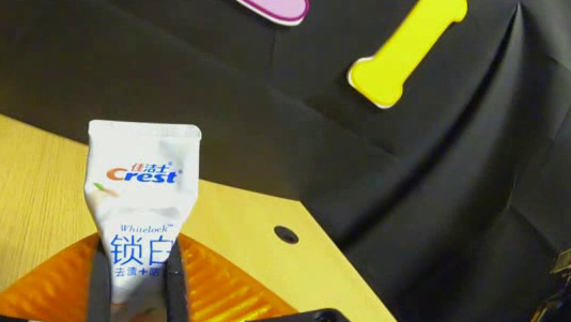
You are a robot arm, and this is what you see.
the toothpaste seen at (140,195) or the surface at (52,51) nearer to camera
the toothpaste seen at (140,195)

What distance separates the surface at (379,281) from the camera in m? No need to be exact.
0.87 meters

Find the distance between the surface at (206,228) and the camera. Answer in m. No need to be exact.
0.47 meters

